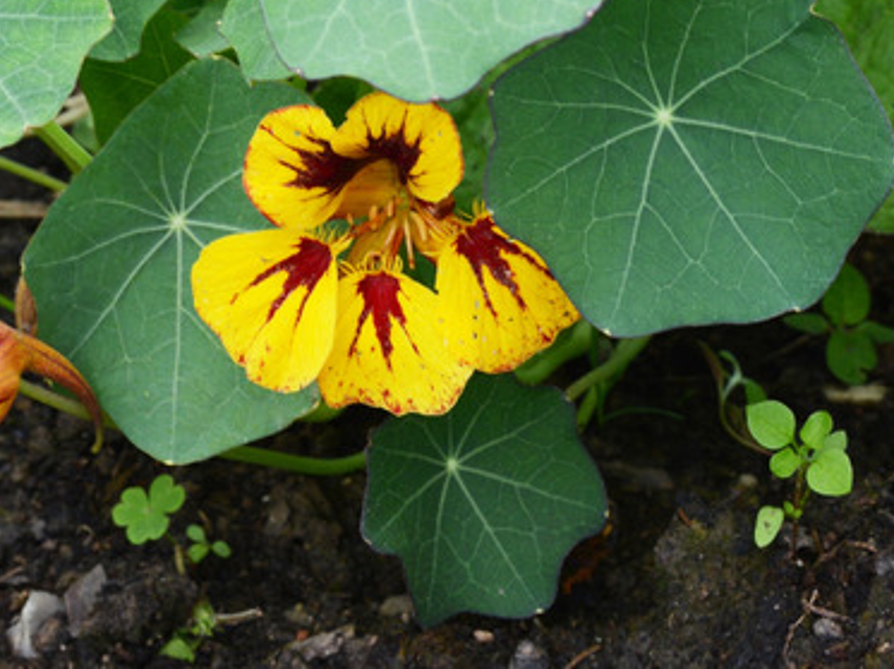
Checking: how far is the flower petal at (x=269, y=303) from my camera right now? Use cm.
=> The photo places the flower petal at (x=269, y=303) at a depth of 42.4 cm.
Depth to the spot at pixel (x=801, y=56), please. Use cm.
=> In camera coordinates, the spot at pixel (x=801, y=56) has a depth of 43.1 cm.
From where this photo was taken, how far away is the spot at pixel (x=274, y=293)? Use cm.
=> The depth at the spot at pixel (x=274, y=293) is 42.4 cm.
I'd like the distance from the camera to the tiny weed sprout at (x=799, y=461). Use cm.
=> The tiny weed sprout at (x=799, y=461) lies at roughly 45.9 cm from the camera.
